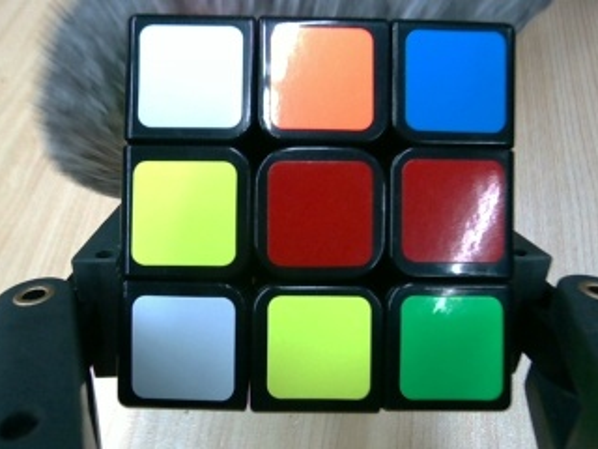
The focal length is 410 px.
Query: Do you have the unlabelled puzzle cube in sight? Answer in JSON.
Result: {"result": true}
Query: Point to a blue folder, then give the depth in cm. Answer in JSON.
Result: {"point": null, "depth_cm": null}
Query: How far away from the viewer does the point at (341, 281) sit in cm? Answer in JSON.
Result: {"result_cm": 6.7}
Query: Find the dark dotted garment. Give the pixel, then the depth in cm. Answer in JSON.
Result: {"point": null, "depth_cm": null}
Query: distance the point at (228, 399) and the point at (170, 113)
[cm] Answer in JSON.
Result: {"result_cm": 4.8}
